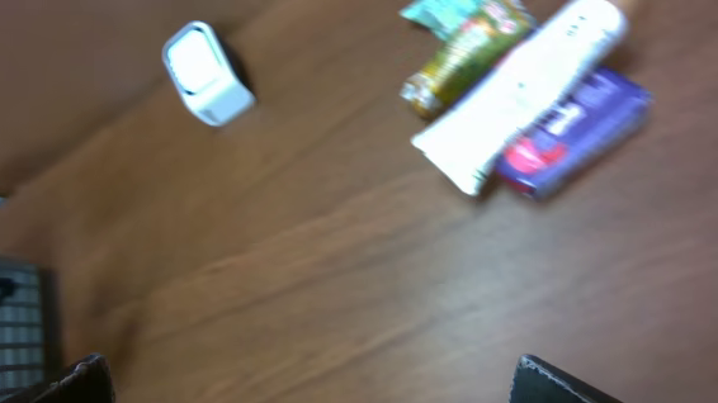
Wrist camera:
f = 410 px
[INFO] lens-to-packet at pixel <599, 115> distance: 35 centimeters
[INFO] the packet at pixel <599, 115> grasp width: 6 centimeters
